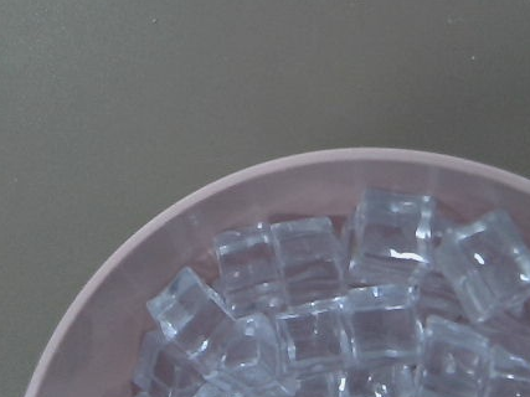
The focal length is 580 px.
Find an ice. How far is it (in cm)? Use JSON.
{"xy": [492, 271], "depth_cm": 16.1}
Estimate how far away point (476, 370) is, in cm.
17.8
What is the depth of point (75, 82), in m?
0.297
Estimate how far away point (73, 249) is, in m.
0.277
